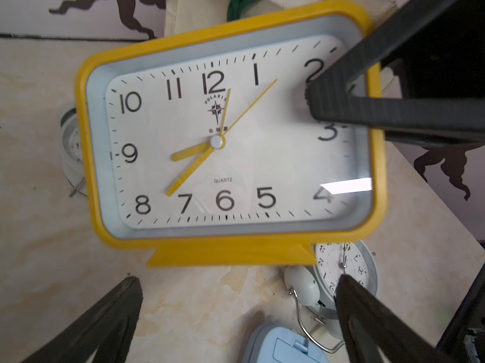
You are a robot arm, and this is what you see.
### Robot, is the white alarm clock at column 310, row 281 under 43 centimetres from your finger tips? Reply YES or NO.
YES

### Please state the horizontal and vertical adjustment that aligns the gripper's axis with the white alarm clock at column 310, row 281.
right 9.1 centimetres and down 13.3 centimetres

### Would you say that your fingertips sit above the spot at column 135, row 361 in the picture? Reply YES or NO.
YES

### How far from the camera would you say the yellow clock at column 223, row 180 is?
11.7 centimetres

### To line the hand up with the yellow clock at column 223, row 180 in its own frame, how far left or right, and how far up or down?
left 0.7 centimetres and up 3.2 centimetres

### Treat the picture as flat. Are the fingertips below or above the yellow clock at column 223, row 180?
below

